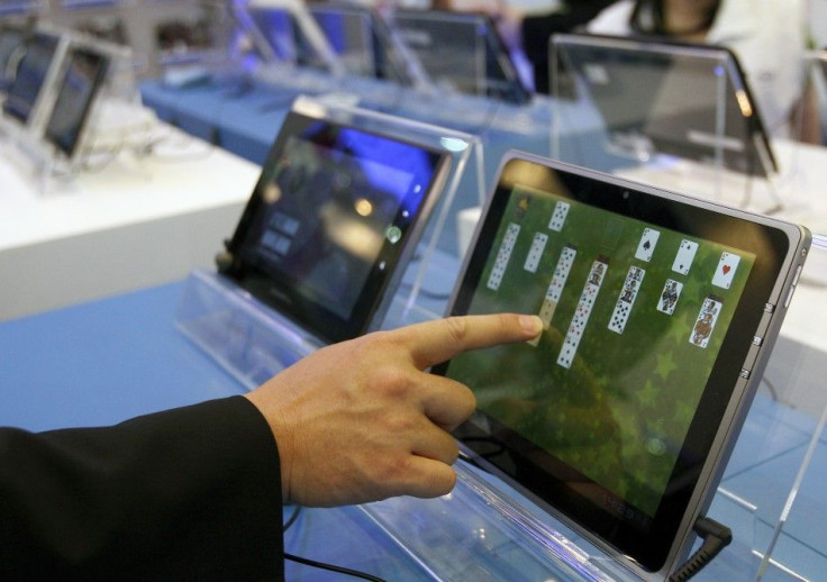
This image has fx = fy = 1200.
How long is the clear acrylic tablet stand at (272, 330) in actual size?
approximately 10.5 in
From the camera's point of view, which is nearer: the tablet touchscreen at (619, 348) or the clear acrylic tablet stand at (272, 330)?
the tablet touchscreen
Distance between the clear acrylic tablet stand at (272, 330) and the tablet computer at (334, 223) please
approximately 3.8 in
